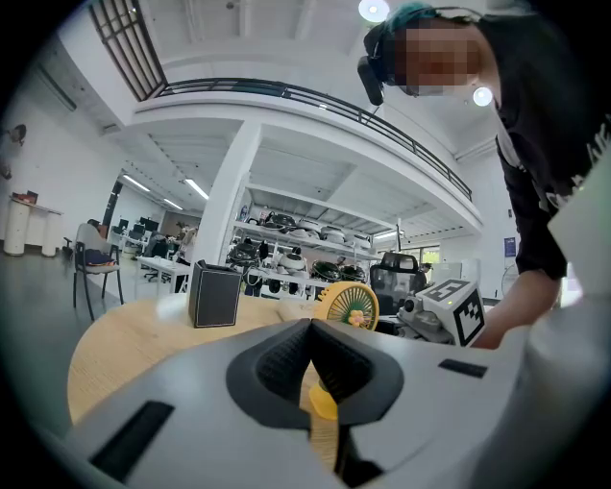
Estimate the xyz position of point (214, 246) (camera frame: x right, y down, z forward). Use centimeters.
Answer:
(-81.1, 1.6, 117.6)

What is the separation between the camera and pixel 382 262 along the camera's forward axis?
1.251m

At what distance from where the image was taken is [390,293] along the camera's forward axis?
3.780 feet

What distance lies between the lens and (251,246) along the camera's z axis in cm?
150.2

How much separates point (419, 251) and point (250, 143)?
5.968 m

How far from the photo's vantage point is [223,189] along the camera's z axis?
1.231 m

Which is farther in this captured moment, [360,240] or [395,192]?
[395,192]

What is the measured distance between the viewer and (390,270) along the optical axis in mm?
1241

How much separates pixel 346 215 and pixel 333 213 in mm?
157

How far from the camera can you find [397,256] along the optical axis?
126.4cm

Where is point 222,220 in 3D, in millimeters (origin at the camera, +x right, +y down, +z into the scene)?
(-756, -220, 1211)

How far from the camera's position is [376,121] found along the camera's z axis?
207.9 centimetres

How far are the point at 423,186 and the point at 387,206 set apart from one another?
1323mm

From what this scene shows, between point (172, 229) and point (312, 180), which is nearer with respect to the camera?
point (312, 180)

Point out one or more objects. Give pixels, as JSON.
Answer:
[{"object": "fan", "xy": [347, 304]}]

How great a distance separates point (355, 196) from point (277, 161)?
1.823m

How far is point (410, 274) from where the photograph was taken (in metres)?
1.162

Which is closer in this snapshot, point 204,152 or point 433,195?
point 433,195
